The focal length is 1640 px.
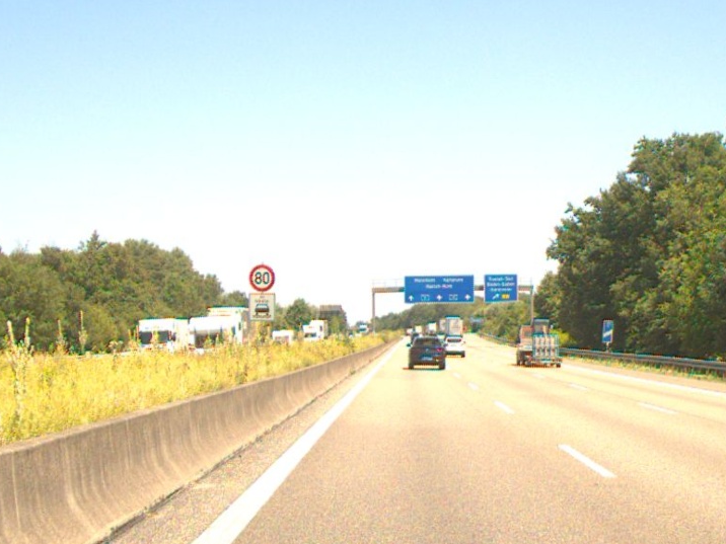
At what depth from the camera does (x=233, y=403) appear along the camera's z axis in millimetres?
23899

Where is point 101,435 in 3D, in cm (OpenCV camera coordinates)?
(-215, 129, 1361)

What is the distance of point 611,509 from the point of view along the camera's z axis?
15709 millimetres

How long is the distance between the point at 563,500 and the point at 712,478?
3.33 metres

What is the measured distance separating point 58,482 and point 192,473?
6.17 metres

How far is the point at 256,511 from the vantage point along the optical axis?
1546cm

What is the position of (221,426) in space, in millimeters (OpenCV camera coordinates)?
(-1925, 2015, 22398)

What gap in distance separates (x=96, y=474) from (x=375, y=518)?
2899 millimetres

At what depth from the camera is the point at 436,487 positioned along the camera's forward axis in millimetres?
18249

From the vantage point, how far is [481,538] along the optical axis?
43.6 feet

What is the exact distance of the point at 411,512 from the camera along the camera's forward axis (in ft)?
50.9

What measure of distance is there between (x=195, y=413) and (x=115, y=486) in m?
5.90

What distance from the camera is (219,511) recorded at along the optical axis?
15.5m

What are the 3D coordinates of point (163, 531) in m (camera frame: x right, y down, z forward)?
(-1.68, 2.09, 13.85)

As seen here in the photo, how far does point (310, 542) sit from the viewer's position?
42.5 ft

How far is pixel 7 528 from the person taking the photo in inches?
401

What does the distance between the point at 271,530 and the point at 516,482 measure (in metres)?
5.77
